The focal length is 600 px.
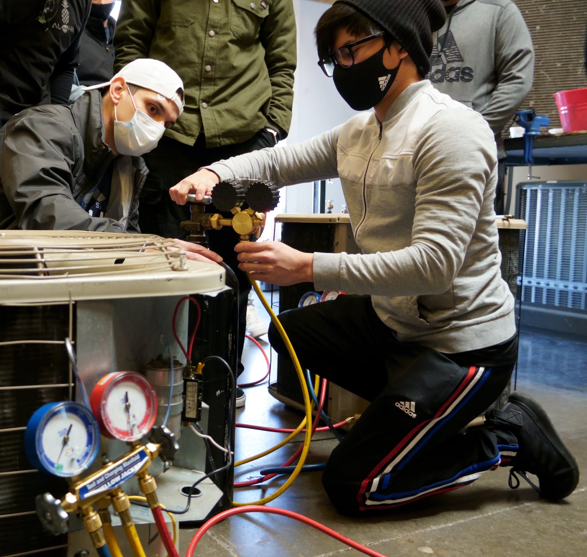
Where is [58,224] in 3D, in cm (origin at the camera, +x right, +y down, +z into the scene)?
(-49, -11, 126)

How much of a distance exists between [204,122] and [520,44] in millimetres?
1331

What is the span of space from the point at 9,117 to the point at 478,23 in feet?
5.80

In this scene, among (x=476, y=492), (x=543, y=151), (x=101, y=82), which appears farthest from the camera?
(x=543, y=151)

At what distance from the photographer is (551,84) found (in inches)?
160

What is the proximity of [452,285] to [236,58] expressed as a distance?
1074 mm

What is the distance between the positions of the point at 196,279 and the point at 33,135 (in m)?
0.85

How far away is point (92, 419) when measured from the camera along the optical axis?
2.19ft

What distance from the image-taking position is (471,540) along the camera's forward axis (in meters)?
1.19

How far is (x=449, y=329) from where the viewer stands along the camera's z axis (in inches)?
50.4

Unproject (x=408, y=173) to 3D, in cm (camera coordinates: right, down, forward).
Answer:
(24, -22, 125)

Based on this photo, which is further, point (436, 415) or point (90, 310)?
point (436, 415)

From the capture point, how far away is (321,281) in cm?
117

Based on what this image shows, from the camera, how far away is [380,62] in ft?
4.18

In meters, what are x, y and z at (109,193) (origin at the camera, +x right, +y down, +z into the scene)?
(-0.52, -0.24, 1.70)

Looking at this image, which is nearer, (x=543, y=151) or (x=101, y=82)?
(x=101, y=82)

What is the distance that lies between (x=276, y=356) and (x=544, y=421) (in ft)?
4.42

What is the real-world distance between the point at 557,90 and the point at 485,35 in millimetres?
2010

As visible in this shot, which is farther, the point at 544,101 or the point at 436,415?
the point at 544,101

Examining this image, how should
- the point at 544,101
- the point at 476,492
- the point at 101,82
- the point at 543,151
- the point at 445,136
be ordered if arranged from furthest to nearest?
the point at 544,101 > the point at 543,151 > the point at 101,82 > the point at 476,492 > the point at 445,136

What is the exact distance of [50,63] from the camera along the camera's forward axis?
1.63m

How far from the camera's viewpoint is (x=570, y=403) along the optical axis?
7.03 ft

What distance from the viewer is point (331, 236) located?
5.91 feet
